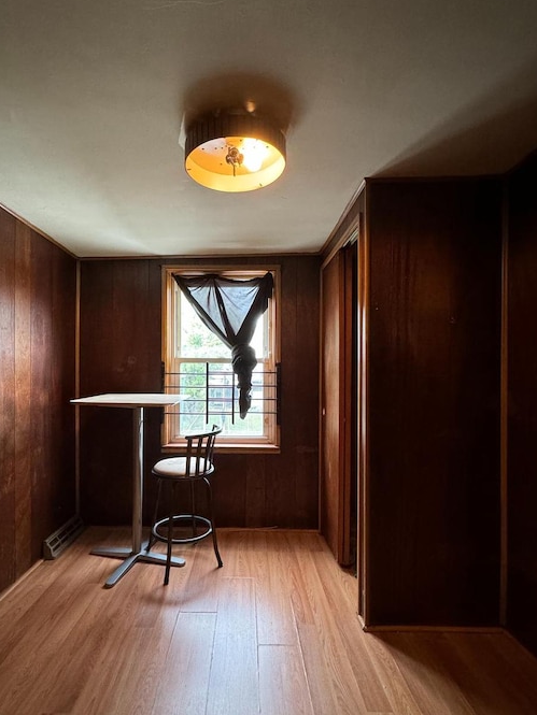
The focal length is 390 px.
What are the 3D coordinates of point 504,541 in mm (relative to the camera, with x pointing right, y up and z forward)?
(1147, -914, 2000)

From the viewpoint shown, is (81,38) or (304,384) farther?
(304,384)

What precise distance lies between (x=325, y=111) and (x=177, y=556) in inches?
106

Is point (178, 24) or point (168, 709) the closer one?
point (178, 24)

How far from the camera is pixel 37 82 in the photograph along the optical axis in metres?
1.25

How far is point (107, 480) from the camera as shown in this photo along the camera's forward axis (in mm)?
3089

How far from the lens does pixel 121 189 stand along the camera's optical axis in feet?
6.68

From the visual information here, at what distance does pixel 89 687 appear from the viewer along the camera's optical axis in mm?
1474

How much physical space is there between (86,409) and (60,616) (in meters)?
1.57

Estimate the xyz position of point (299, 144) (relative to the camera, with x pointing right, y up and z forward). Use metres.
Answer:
(0.12, 0.88, 1.69)

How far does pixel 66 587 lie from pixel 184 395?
1565mm

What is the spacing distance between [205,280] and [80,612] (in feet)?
7.85

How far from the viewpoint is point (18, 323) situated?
2.34 m

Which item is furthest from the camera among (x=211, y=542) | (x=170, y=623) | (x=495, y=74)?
(x=211, y=542)

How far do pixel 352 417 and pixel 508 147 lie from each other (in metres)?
1.59

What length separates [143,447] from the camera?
3.07 m

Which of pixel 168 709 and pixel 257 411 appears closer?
pixel 168 709

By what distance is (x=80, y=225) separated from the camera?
2.52 metres

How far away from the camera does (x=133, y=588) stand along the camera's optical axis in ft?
7.24

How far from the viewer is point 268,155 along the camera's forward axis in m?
1.60

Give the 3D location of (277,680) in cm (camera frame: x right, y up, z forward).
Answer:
(3, -135, 159)

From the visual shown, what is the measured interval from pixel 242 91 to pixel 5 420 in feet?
6.89

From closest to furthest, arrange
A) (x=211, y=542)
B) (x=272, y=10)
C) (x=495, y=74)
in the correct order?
(x=272, y=10) < (x=495, y=74) < (x=211, y=542)
